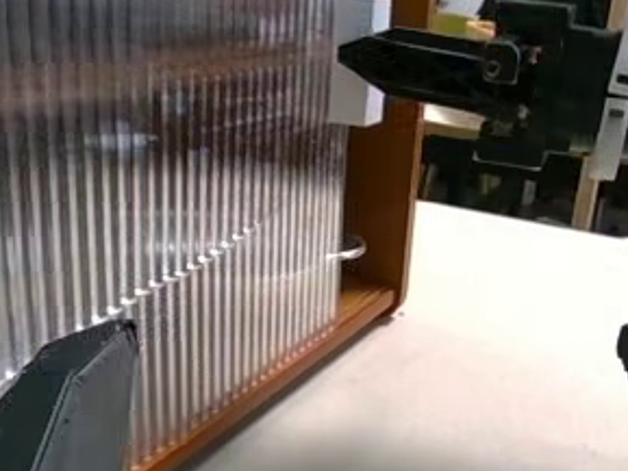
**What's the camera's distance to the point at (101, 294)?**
The camera is 11.1 inches from the point at (101, 294).

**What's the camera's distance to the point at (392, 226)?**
The camera is 20.0 inches from the point at (392, 226).

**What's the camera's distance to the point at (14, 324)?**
The camera is 9.9 inches from the point at (14, 324).

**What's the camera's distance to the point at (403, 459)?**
The camera is 14.3 inches from the point at (403, 459).

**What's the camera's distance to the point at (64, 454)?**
The camera is 3.0 inches from the point at (64, 454).

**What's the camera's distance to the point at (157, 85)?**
The camera is 11.3 inches from the point at (157, 85).

